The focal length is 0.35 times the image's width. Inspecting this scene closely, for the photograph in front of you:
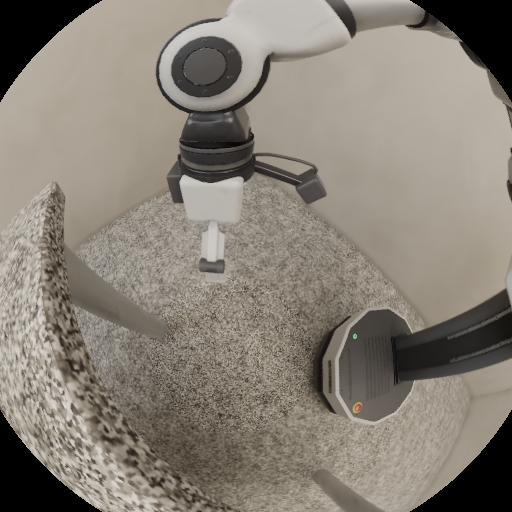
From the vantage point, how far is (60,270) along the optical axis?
10.8 centimetres

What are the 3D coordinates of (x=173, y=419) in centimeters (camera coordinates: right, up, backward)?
(-37.8, -74.8, -51.8)

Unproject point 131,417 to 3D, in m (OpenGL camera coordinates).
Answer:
(-0.603, -0.782, -0.462)

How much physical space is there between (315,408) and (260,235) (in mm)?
1041

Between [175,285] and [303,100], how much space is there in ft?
4.405

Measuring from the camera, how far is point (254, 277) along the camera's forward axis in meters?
0.966

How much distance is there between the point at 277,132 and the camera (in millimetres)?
1104

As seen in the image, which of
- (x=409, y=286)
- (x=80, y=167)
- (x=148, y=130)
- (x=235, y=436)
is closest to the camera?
(x=235, y=436)

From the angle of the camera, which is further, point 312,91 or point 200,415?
point 312,91

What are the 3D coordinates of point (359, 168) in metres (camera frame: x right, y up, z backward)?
(0.609, 0.515, -0.851)

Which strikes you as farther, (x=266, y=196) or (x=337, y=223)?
(x=266, y=196)

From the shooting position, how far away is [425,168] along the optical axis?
54.0 cm

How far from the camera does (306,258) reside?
3.534 feet

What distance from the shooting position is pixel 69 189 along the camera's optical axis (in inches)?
23.84

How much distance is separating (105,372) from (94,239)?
0.906m

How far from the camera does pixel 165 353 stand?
0.688m

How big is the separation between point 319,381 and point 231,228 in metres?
0.980

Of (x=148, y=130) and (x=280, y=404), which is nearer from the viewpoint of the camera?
(x=280, y=404)

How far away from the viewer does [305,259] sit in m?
1.072

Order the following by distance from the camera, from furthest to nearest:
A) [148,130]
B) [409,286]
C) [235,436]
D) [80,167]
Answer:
[409,286]
[148,130]
[80,167]
[235,436]

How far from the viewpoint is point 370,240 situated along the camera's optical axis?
1060mm

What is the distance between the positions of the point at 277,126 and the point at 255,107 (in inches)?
10.55

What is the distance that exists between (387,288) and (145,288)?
1559 millimetres
